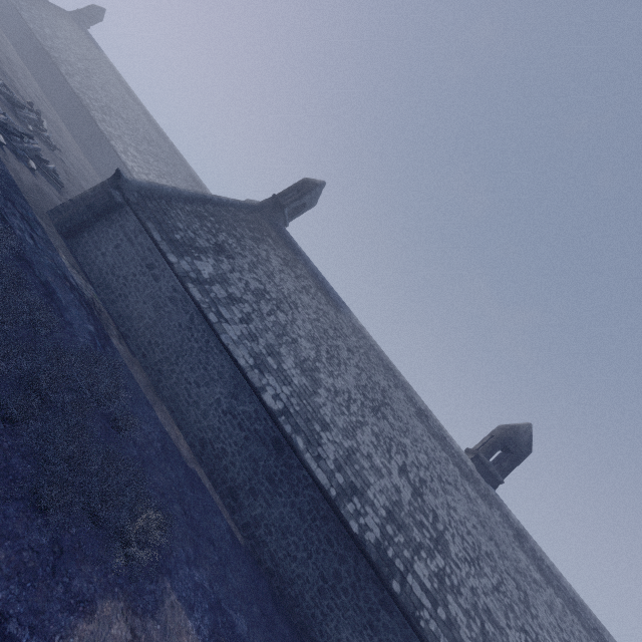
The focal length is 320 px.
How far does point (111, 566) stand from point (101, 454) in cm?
180

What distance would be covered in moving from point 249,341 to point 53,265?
21.9 feet

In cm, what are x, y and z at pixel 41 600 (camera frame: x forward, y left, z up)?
(399, 347, -347)

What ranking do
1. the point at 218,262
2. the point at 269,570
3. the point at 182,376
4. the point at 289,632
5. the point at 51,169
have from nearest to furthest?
the point at 289,632, the point at 269,570, the point at 182,376, the point at 218,262, the point at 51,169

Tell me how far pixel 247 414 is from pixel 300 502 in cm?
329

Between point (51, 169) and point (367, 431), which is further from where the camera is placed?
point (51, 169)

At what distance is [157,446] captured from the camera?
8.91 m

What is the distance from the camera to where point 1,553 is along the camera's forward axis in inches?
154

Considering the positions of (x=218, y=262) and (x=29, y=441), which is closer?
(x=29, y=441)

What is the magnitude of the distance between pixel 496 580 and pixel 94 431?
15.3 m

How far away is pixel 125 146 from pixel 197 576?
41.5 m

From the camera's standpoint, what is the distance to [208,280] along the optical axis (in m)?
13.1

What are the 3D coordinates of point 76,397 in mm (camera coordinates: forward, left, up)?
(6512, 4955, -1557)

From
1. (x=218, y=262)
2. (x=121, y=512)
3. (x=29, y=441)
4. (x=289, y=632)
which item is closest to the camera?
(x=29, y=441)

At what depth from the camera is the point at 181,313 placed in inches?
474

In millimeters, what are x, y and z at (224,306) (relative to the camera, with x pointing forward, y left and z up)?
(12695, 3828, 575)

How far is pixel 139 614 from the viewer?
5086 mm

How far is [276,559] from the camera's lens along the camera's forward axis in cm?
989

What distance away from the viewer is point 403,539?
36.0 ft

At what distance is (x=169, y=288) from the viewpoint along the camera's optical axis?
12.3 m

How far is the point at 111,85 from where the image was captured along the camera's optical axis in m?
41.8

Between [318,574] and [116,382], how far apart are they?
8172mm

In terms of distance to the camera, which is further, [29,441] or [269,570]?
[269,570]
